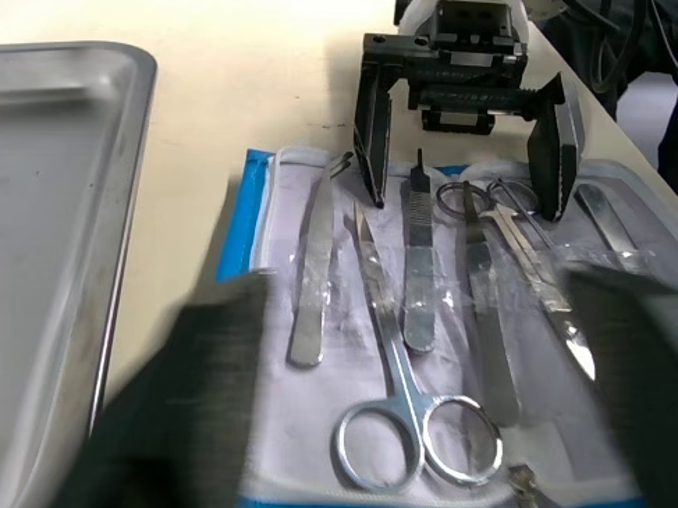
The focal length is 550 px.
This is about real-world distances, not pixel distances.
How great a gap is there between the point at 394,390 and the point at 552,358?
0.152 ft

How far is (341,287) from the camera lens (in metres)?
0.187

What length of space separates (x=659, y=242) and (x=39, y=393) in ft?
0.725

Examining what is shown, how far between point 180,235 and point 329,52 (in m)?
0.198

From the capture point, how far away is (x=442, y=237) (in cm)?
20.9

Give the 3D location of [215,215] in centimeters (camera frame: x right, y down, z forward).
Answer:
(-5.1, -1.6, 23.2)

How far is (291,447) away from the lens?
0.475 ft

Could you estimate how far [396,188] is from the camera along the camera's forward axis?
0.770 ft

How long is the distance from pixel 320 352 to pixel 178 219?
0.323 ft

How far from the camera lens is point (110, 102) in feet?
1.000

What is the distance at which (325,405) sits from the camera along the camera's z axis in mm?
153

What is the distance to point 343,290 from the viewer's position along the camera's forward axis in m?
0.186

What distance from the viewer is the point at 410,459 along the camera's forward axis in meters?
0.140

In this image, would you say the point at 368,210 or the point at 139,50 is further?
the point at 139,50

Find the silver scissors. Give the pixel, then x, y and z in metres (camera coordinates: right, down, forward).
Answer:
(408, 405), at (0.019, 0.041, 0.151)

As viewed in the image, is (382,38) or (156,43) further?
(156,43)

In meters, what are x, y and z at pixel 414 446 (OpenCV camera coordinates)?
(0.020, 0.049, 0.143)
